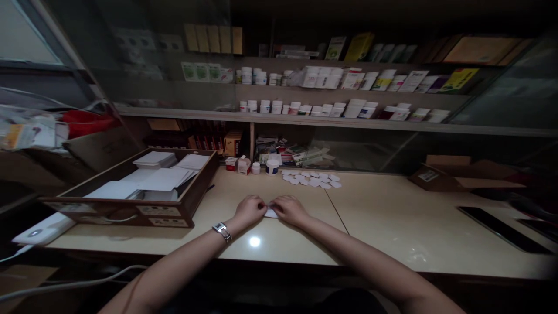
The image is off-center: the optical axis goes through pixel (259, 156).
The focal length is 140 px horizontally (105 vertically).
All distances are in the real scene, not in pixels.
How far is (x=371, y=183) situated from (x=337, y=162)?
0.560 ft

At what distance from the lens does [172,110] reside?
487mm

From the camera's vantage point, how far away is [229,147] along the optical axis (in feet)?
2.287

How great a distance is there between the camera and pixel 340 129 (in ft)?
2.988

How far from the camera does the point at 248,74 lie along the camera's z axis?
474 millimetres

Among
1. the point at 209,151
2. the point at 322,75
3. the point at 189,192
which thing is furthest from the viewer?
the point at 209,151

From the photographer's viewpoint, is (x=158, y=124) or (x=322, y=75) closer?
(x=322, y=75)

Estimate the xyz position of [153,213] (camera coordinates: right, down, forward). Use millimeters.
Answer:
(-248, 178, 323)

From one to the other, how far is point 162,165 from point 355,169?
0.848m

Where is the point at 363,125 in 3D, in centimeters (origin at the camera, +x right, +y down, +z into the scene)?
(36.2, -14.0, 48.3)

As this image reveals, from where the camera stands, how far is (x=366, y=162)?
72.4cm

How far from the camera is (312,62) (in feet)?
1.674

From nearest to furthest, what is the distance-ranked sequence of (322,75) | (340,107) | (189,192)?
(189,192) → (322,75) → (340,107)

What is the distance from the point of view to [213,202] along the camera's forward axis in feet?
1.508

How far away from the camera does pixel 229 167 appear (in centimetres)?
61.5

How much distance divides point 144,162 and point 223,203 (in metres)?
0.365

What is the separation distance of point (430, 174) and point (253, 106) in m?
0.791

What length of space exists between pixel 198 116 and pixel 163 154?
26.9cm

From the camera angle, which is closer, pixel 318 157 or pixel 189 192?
pixel 189 192

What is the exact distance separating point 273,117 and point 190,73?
1.190 ft

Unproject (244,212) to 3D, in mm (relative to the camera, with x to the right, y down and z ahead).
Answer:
(-41, 207, 379)

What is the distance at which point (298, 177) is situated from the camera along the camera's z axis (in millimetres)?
593
